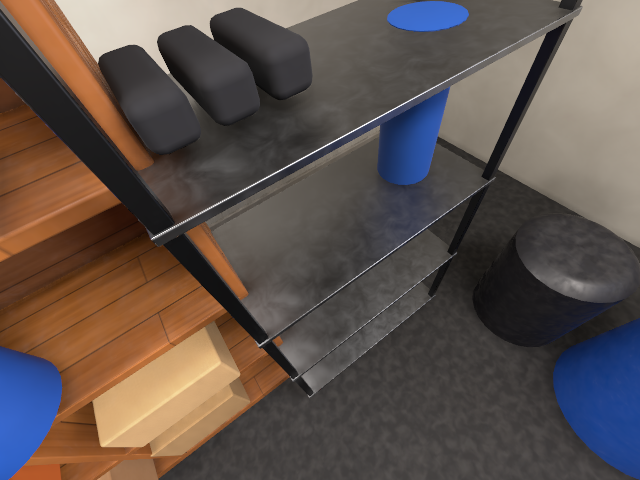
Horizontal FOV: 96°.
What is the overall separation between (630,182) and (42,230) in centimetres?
263.8

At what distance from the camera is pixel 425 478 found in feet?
4.372

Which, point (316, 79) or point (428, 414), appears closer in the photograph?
point (316, 79)

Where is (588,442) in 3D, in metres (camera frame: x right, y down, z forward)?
(1.214, 0.916, 1.307)

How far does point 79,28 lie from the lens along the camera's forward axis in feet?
4.002

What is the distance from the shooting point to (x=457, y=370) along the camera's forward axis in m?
1.576

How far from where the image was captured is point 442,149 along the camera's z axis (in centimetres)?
111.1

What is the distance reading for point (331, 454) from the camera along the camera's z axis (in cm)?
142.1

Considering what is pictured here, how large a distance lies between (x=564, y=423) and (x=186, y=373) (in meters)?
1.735

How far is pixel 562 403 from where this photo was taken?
139.9cm

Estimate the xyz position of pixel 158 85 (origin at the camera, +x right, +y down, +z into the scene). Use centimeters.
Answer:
(-21.0, -20.1, 37.7)

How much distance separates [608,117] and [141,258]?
97.16 inches

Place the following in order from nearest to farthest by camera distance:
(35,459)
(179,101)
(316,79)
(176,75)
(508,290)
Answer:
(179,101)
(176,75)
(316,79)
(35,459)
(508,290)

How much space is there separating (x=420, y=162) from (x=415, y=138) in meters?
0.100

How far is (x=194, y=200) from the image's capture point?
392 millimetres

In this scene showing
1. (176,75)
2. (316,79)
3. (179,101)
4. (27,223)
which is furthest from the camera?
(316,79)

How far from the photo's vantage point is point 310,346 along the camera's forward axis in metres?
1.206

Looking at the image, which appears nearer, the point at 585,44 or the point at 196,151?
the point at 196,151

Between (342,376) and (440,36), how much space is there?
1.570 m

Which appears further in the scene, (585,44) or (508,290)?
(585,44)

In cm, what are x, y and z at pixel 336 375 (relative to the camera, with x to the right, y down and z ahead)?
(9.0, 73.7, 157.3)

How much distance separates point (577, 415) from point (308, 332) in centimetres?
128.7

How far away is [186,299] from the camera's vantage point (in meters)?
0.832
